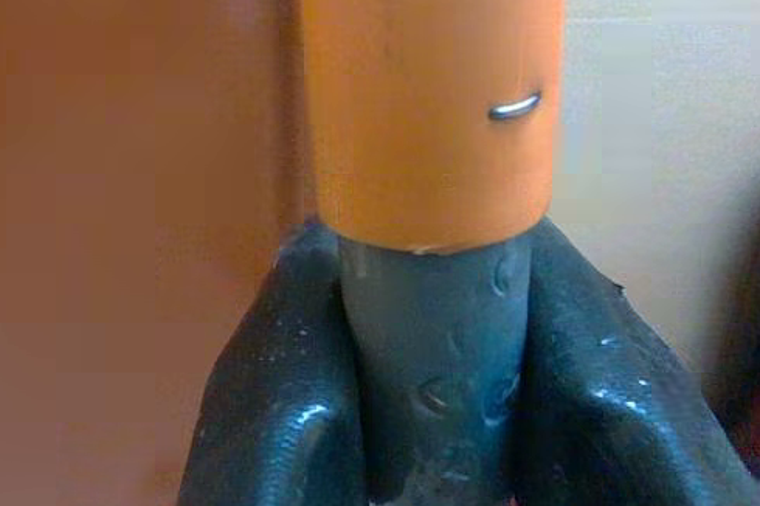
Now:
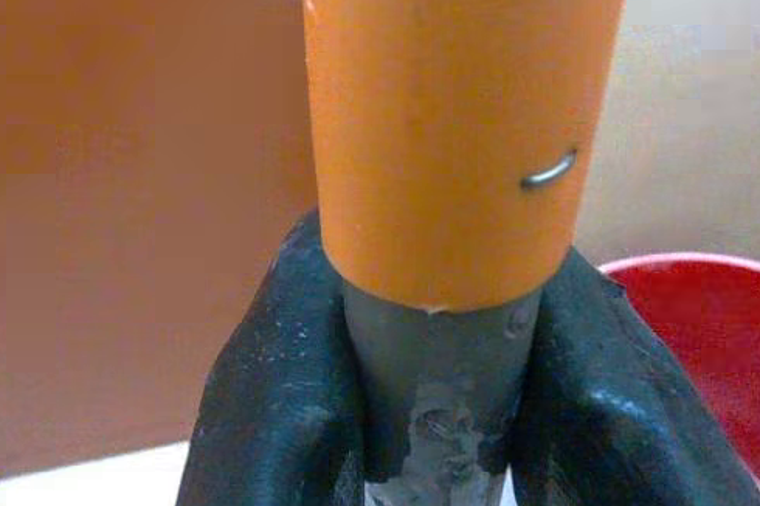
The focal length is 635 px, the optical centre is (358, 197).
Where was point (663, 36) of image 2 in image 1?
hidden
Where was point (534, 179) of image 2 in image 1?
moved
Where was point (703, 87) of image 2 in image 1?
hidden
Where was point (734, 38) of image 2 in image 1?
hidden
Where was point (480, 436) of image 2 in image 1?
on the gripper
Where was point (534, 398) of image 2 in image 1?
on the gripper
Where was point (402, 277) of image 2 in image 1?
moved
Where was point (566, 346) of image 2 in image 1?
on the gripper
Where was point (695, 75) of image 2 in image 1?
hidden
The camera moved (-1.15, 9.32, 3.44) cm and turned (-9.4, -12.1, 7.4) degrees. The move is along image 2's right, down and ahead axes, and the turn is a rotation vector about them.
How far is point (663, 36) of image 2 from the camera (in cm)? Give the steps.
Match in image 1: hidden, so can't triangulate
Estimated depth ≈ 57.6 cm
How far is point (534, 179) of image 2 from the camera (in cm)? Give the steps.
Match in image 1: it moved, so can't triangulate
Estimated depth ≈ 5.6 cm
